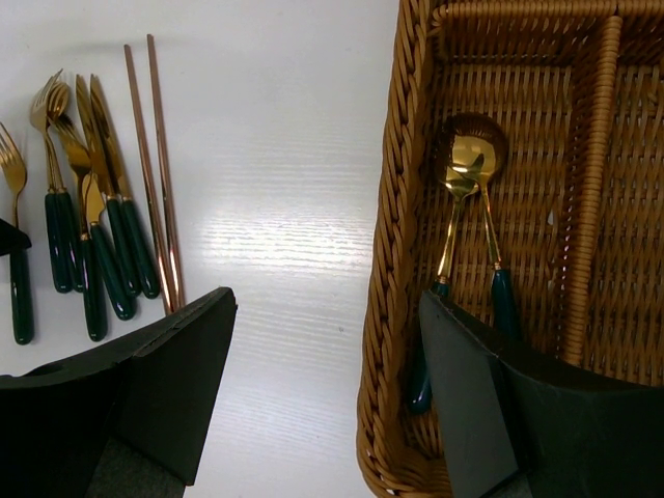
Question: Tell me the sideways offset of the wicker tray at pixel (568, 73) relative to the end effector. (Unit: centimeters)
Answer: right: 14.4 centimeters

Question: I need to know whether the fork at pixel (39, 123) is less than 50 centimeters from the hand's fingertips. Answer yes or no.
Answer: yes

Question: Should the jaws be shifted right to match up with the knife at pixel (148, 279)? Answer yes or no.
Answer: no

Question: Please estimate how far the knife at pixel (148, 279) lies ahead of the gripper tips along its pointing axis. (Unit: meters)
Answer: 0.100 meters

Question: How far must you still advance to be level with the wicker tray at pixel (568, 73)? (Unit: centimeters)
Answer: 16.1 centimeters

